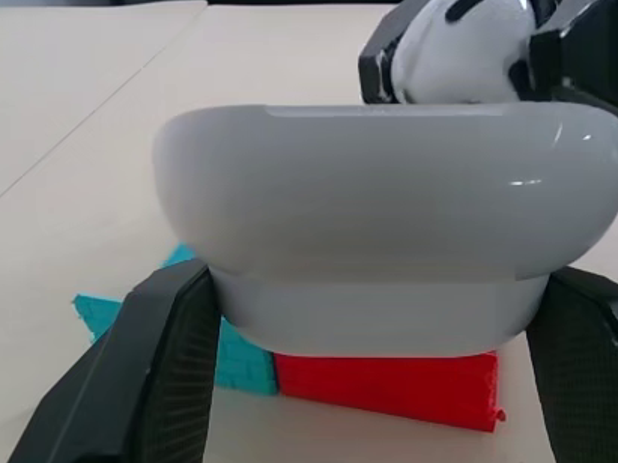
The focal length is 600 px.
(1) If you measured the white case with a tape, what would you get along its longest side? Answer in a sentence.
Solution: Based on the photo, the length of the white case is estimated at 5.3 centimetres.
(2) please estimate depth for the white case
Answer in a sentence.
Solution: The white case sits 7.1 centimetres from the camera.
